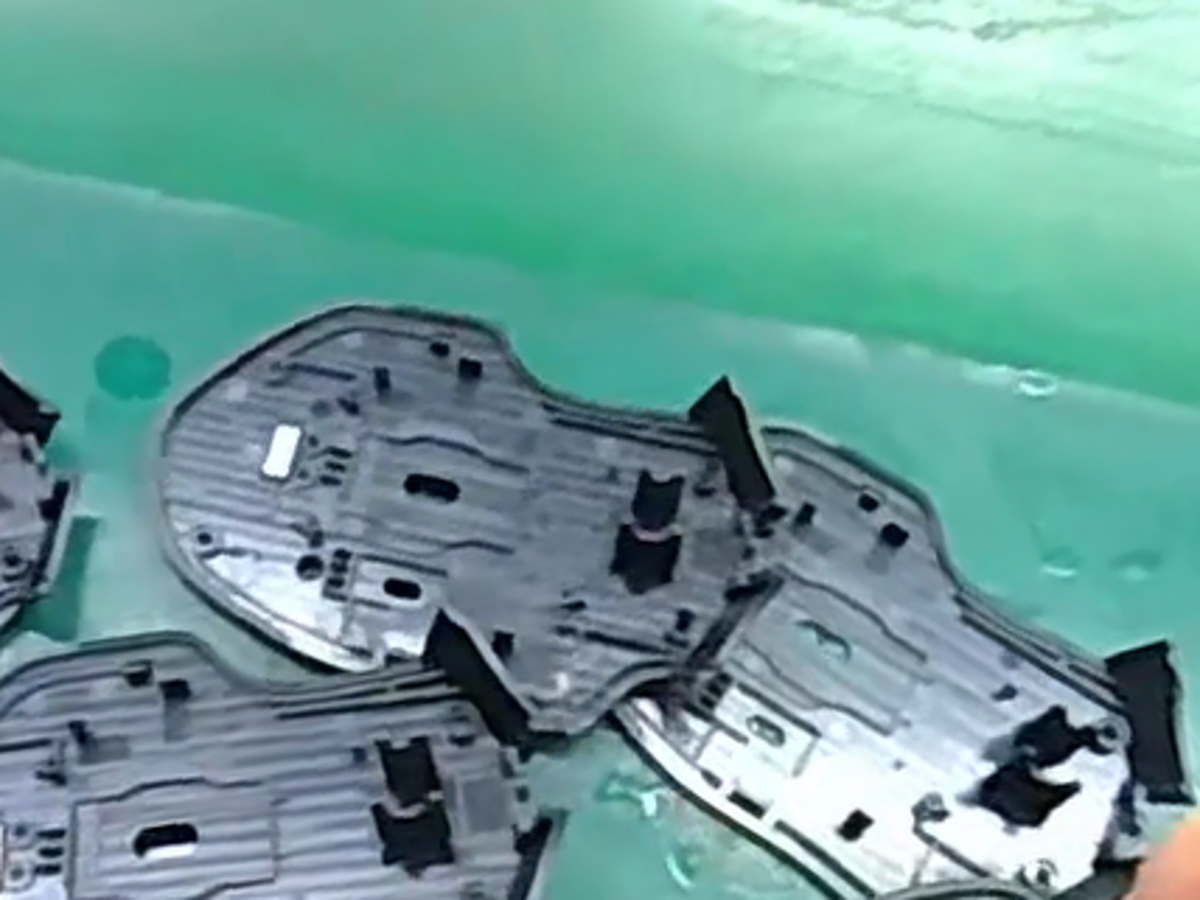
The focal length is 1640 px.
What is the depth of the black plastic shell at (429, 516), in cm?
30.9
